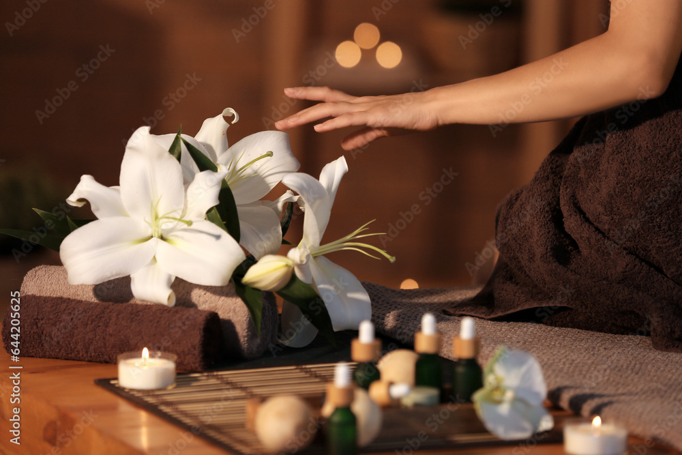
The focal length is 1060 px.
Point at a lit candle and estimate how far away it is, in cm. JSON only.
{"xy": [146, 370], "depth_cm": 84.5}
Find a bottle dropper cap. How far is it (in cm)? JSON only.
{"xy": [340, 387], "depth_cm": 68.9}
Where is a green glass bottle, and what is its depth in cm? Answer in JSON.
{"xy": [428, 355], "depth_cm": 79.1}
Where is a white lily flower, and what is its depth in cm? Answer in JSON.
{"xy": [312, 252], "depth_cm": 96.8}
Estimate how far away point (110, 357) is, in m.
0.945
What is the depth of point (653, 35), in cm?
98.1
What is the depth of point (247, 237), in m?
0.975
